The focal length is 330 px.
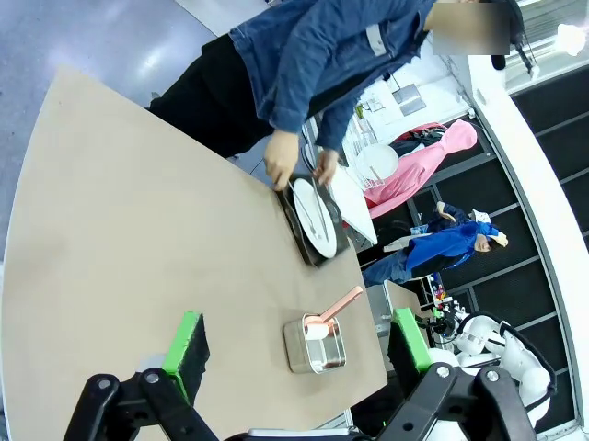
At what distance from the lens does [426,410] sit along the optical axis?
7.4 centimetres

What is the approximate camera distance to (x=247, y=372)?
52.0 cm

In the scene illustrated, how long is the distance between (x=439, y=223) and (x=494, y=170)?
72.68 inches

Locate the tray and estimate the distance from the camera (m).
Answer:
[293, 220], 0.888 m

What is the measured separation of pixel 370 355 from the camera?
1.047m

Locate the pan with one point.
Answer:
(312, 344)

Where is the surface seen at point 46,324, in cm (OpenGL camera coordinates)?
(-25.9, -10.4, -27.1)

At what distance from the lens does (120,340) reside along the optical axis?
1.139ft

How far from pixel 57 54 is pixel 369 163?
180.0 cm

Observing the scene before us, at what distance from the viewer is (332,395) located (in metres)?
0.735

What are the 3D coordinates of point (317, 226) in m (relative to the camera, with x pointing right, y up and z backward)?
(0.072, -0.003, -0.998)

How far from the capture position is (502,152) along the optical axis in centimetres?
374.1

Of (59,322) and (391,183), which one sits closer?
(59,322)

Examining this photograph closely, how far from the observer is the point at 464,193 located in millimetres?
4211

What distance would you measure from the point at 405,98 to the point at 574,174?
2.822 metres

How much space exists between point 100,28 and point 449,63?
4671 mm

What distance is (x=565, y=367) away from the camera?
2712 mm

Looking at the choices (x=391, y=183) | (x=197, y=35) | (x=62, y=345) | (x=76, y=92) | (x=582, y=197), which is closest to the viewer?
(x=62, y=345)

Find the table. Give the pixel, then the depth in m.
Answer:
(120, 231), 0.408 m

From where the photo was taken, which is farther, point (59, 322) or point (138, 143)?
point (138, 143)
